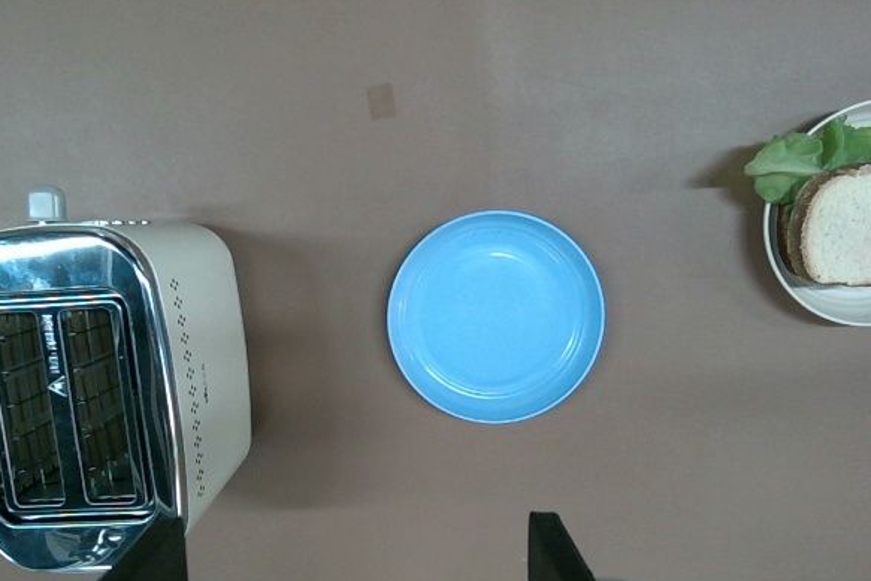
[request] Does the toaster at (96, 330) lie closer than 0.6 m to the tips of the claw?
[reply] yes
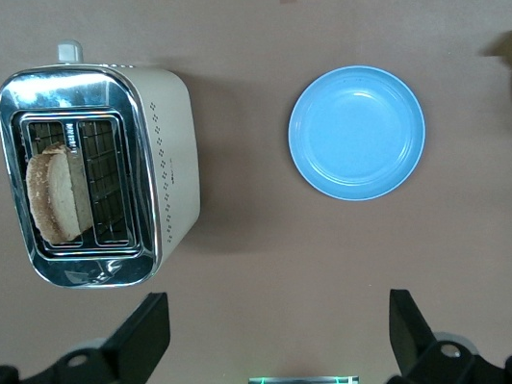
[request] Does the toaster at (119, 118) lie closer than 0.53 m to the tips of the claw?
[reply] yes
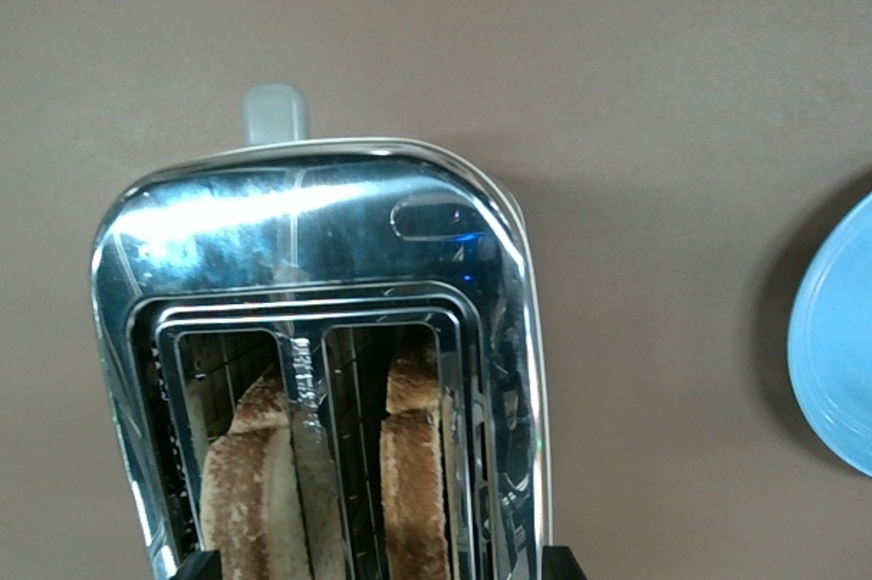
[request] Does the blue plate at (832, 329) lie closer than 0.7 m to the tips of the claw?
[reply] yes
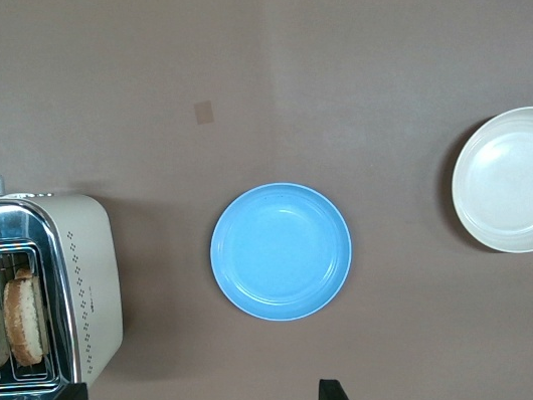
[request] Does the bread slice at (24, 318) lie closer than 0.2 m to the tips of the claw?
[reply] no
